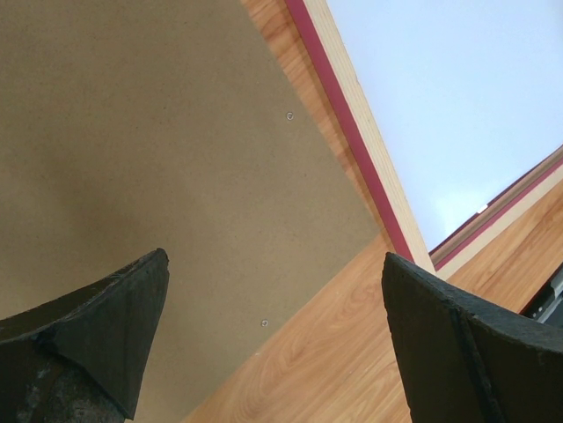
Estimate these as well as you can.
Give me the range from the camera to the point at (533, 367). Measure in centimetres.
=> Approximately 6.3 centimeters.
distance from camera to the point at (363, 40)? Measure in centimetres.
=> Approximately 26.1 centimeters.
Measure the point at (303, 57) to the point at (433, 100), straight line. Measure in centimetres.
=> Approximately 11.4 centimeters.
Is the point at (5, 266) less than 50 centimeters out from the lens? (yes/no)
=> Yes.
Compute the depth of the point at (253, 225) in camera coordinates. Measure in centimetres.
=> Approximately 25.5 centimeters.
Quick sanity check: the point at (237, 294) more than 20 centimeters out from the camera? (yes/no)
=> Yes.
